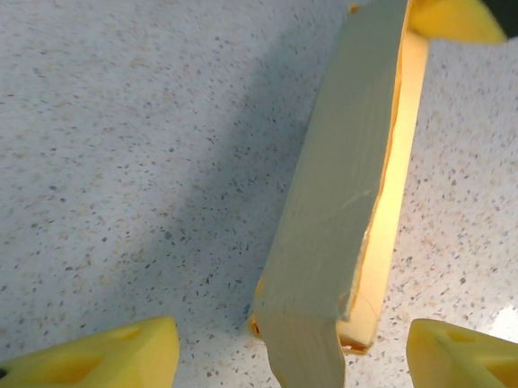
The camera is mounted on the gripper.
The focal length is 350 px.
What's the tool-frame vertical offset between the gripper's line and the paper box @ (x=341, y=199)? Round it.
2 cm up.
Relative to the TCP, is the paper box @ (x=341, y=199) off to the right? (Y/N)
Y.
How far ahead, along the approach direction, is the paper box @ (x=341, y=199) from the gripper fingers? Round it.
About 4 cm.
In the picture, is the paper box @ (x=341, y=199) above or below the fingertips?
Above.
